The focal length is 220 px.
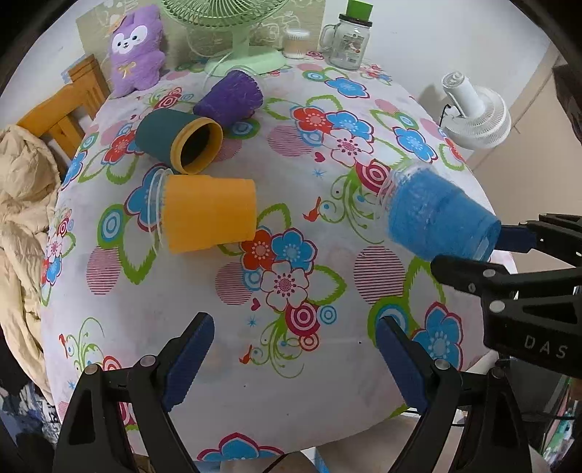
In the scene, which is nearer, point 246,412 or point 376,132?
point 246,412

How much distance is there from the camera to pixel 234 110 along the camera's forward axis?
226 millimetres

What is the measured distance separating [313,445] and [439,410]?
160mm

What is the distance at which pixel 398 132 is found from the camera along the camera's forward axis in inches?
11.53

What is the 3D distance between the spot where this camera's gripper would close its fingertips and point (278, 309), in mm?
58

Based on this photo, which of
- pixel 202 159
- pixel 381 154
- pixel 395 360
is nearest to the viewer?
pixel 395 360

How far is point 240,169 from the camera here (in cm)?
23.4

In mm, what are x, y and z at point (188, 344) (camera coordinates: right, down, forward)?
(-45, 40, 84)

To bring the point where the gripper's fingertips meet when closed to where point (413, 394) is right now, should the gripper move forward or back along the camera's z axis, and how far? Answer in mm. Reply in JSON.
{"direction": "back", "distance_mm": 67}

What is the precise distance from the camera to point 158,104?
0.281m

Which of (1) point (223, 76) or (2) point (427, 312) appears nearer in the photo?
(2) point (427, 312)

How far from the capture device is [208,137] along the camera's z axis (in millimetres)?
227

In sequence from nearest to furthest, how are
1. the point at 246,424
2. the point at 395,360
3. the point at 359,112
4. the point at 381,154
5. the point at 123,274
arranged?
the point at 395,360
the point at 246,424
the point at 123,274
the point at 381,154
the point at 359,112

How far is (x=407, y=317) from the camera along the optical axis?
0.192 metres

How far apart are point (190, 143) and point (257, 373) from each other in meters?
0.260

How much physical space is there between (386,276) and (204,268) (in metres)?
0.172

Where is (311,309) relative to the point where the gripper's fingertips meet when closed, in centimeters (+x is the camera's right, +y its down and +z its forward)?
(1.6, 1.3, 5.8)

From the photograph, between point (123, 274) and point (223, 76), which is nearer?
point (123, 274)

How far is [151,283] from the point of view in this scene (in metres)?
0.181

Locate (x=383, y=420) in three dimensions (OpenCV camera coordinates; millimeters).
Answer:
(85, 157, 154)

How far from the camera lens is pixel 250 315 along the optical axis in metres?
0.182

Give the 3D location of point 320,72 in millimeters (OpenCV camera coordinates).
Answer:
(58, -376, 350)

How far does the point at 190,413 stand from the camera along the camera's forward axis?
143 mm

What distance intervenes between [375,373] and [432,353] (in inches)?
2.71

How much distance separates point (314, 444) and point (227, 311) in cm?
14.6

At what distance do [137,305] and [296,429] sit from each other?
0.183 m

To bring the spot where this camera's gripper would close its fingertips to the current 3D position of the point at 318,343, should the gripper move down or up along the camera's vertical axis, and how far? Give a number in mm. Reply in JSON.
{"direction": "down", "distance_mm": 41}
